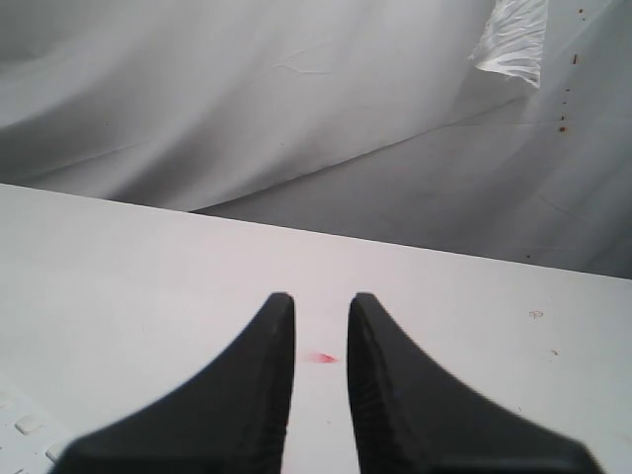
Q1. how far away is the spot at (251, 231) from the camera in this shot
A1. 73.2 centimetres.

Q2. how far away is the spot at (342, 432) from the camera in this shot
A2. 37.3 centimetres.

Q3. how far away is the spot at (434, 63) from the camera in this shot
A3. 85.6 centimetres.

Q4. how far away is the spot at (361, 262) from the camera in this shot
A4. 64.7 centimetres.

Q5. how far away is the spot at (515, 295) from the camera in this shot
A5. 57.3 centimetres.

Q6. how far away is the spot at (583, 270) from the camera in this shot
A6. 91.2 centimetres.

